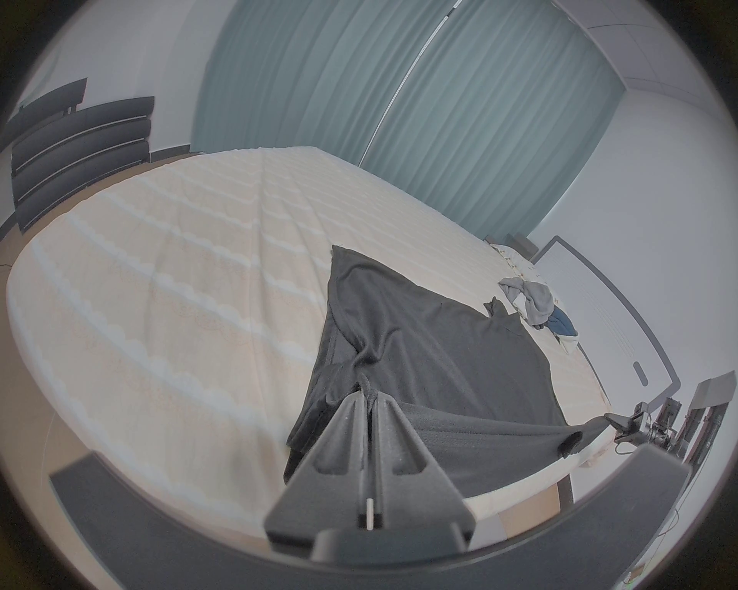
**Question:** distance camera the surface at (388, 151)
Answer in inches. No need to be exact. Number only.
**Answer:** 51

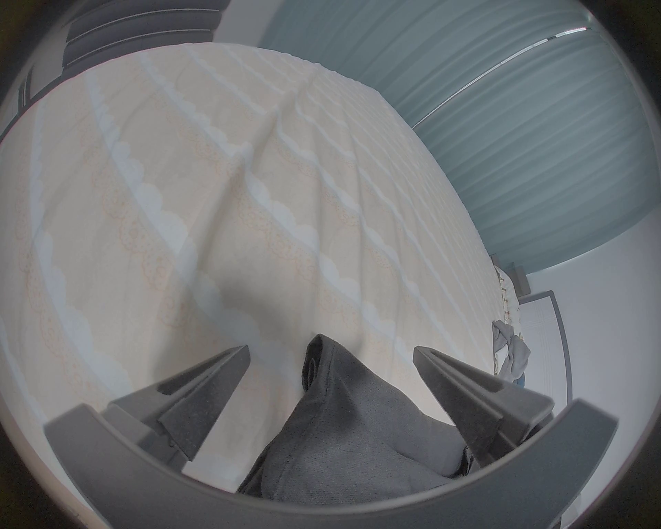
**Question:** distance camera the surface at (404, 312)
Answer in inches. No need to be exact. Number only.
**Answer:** 7

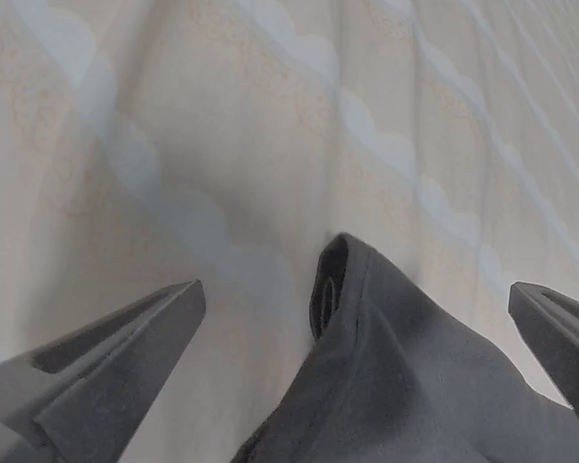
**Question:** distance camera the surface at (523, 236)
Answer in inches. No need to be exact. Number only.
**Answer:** 7

